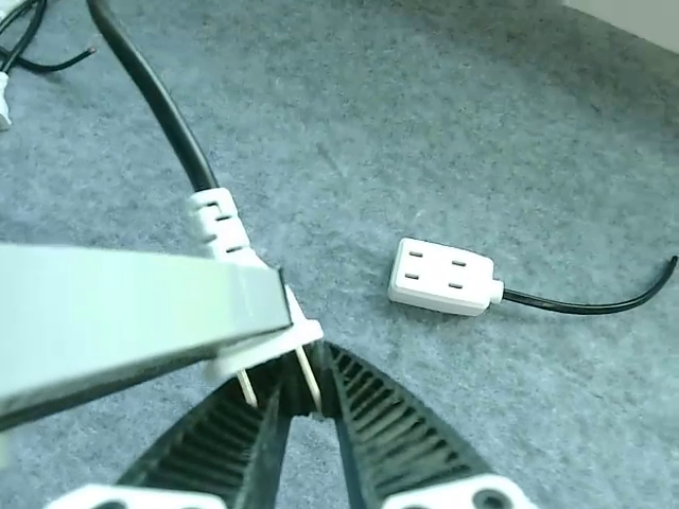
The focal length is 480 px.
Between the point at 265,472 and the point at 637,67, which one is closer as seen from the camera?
the point at 265,472

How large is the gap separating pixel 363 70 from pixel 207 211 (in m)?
0.267

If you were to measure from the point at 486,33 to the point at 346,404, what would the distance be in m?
0.363

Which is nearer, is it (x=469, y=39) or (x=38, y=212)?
(x=38, y=212)

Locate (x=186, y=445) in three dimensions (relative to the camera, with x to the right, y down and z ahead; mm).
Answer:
(-30, 34, 85)

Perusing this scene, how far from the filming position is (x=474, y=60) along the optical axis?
0.360m

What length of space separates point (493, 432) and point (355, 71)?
0.250 meters

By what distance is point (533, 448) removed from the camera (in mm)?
225

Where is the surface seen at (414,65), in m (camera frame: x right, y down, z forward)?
(0.043, -0.139, 0.350)

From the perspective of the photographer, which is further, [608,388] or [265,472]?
[608,388]

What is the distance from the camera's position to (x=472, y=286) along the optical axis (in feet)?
0.790

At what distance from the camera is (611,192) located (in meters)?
0.310

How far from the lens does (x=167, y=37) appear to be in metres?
0.337

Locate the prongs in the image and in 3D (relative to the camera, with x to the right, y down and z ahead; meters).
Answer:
(310, 385), at (-0.010, 0.030, 0.109)

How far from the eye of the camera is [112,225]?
10.19 inches

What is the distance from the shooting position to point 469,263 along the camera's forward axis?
24.7 cm

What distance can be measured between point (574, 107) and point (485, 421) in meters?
0.240

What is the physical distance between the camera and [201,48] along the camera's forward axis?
0.335 m
